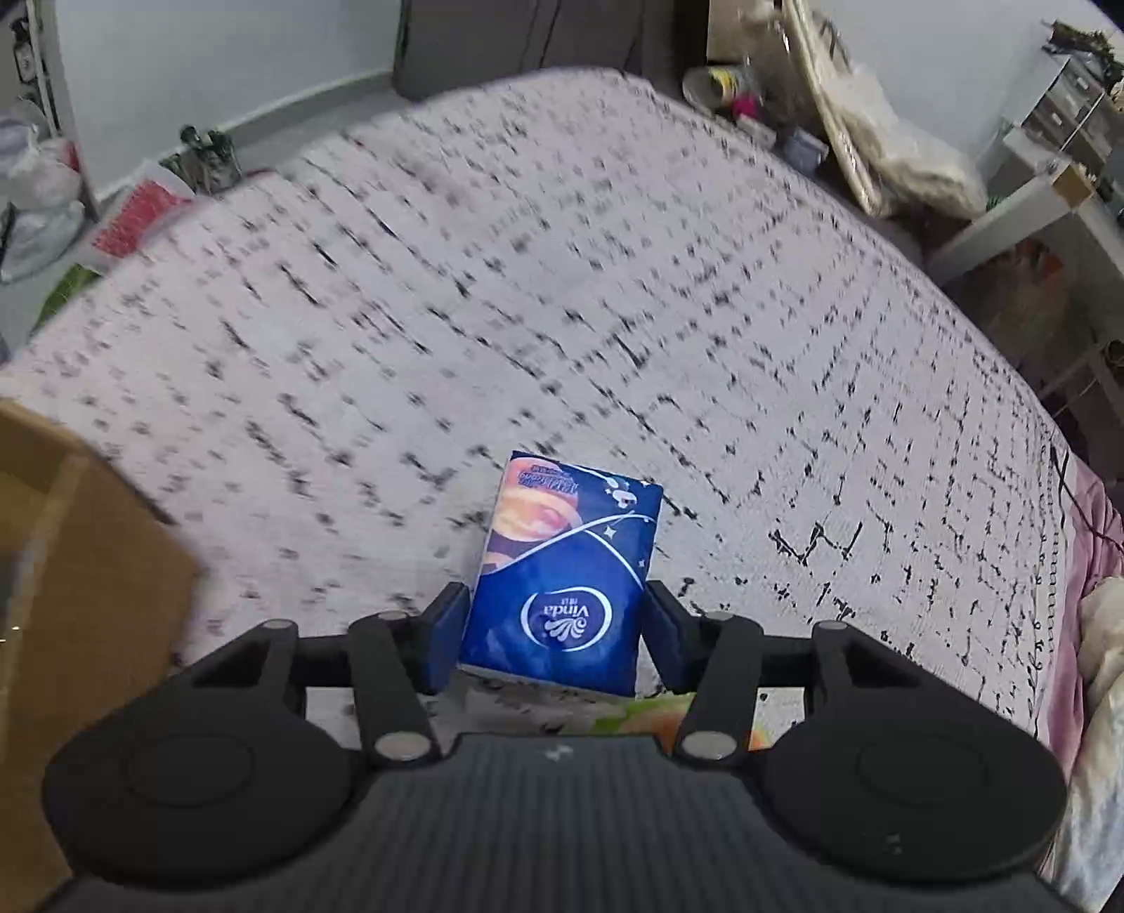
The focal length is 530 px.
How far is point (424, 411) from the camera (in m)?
0.215
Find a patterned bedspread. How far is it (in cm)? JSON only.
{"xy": [633, 317], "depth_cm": 26.3}
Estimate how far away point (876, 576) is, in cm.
22.1
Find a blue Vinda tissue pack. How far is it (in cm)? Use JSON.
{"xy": [566, 562], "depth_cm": 13.7}
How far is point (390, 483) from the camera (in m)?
0.199
